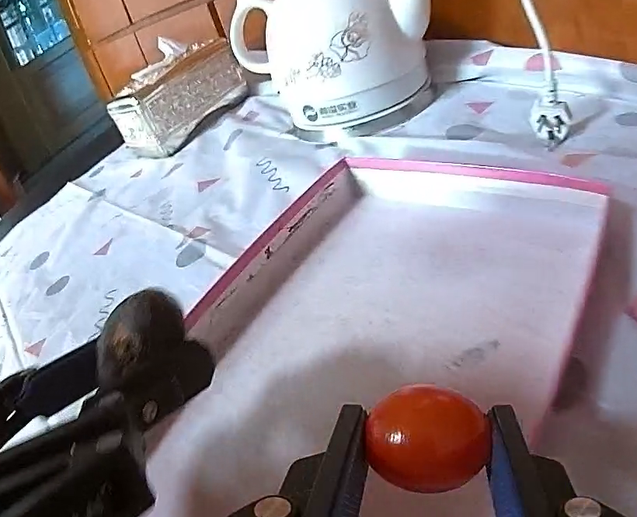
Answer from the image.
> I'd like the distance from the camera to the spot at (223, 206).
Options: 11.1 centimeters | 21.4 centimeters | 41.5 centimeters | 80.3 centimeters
41.5 centimeters
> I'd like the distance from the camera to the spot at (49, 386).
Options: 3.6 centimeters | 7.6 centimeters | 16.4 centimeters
16.4 centimeters
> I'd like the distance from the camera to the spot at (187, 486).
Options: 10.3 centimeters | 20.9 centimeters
20.9 centimeters
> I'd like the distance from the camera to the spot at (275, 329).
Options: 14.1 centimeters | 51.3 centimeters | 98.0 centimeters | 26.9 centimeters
26.9 centimeters
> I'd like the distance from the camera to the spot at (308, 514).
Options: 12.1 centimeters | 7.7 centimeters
7.7 centimeters
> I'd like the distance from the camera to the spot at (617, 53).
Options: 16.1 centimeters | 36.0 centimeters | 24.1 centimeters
36.0 centimeters
